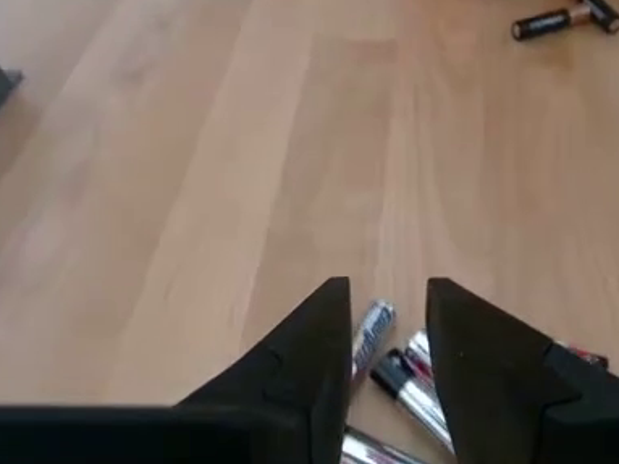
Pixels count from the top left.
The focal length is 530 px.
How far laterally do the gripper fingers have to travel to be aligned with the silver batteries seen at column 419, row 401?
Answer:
1.2 cm to the right
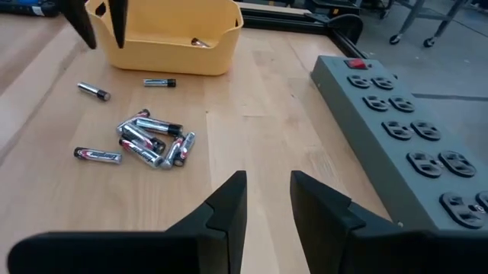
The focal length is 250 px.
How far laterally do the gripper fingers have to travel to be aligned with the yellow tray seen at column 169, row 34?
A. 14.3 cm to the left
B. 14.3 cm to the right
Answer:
A
